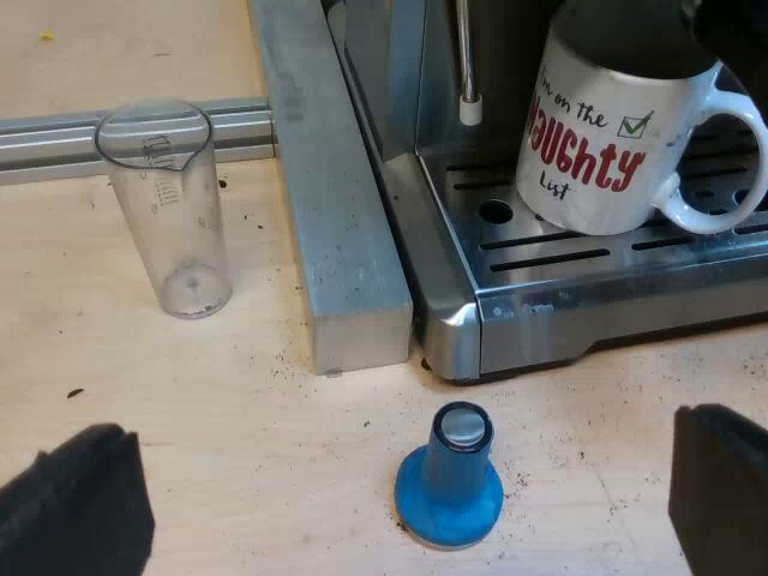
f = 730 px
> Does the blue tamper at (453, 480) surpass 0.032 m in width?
yes
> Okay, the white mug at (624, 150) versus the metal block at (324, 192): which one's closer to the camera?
It's the white mug.
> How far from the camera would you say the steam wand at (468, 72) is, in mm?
383 mm or so.
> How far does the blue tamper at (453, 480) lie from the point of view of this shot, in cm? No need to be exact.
30 cm.
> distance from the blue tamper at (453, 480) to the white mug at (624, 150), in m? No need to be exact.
Around 0.17 m, point to point.
